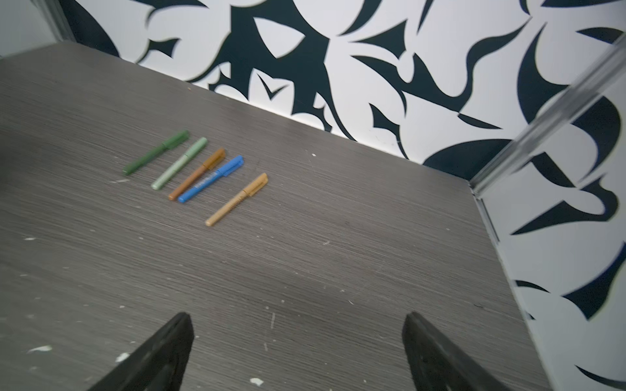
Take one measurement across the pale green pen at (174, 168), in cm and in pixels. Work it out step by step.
Real span ≈ 13.5 cm
Edge pixels: (153, 189), (206, 138)
Span in the image = √((206 - 153)² + (189 - 138)²) = 74 px
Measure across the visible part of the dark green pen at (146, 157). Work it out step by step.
Real span ≈ 13.3 cm
Edge pixels: (123, 172), (188, 132)
Span in the image = √((188 - 123)² + (172 - 132)²) = 76 px
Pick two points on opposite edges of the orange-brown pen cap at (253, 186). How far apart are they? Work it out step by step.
Real span ≈ 5.1 cm
Edge pixels: (246, 193), (267, 176)
Span in the image = √((267 - 246)² + (193 - 176)²) = 27 px
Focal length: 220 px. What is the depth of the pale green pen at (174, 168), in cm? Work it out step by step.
Distance from the camera = focal length × real span / span in the image = 220 × 13.5 / 74 = 40.1 cm
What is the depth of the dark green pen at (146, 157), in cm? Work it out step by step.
Distance from the camera = focal length × real span / span in the image = 220 × 13.3 / 76 = 38.5 cm
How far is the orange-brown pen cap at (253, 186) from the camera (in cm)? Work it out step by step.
Distance from the camera = focal length × real span / span in the image = 220 × 5.1 / 27 = 41.6 cm
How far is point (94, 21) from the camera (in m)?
0.577
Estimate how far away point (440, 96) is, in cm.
49.0
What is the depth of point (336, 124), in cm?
59.2
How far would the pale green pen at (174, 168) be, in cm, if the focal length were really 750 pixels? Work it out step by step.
Distance from the camera = focal length × real span / span in the image = 750 × 13.5 / 74 = 136.8 cm
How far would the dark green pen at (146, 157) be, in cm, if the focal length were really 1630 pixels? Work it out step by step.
Distance from the camera = focal length × real span / span in the image = 1630 × 13.3 / 76 = 285.2 cm
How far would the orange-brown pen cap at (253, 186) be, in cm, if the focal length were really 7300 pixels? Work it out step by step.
Distance from the camera = focal length × real span / span in the image = 7300 × 5.1 / 27 = 1378.9 cm
